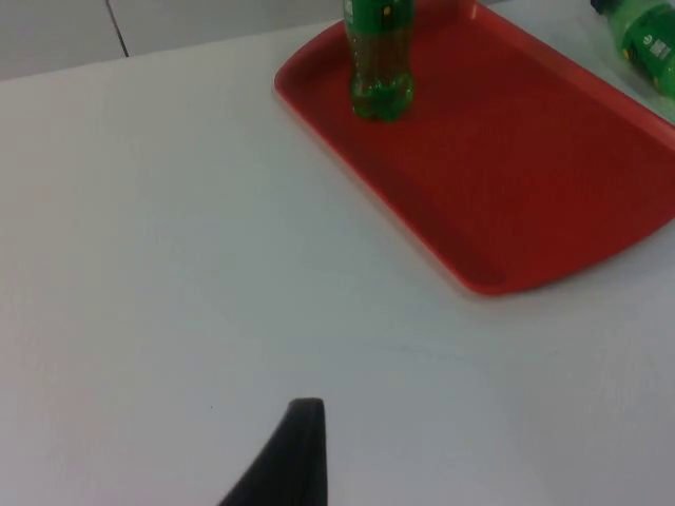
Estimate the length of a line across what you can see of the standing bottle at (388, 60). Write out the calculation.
Real span ≈ 5.2 cm
Endpoints: (351, 60), (409, 60)
Span in the image = 409 - 351 = 58 px
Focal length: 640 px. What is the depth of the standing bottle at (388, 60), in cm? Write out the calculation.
Depth = focal length · real span / span in the image = 640 · 5.2 / 58 = 57.4 cm
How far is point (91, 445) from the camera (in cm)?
42.7
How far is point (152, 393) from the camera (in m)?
0.448
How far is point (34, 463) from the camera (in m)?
0.421
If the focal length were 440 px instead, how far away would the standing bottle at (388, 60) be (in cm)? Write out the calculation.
Depth = focal length · real span / span in the image = 440 · 5.2 / 58 = 39.4 cm
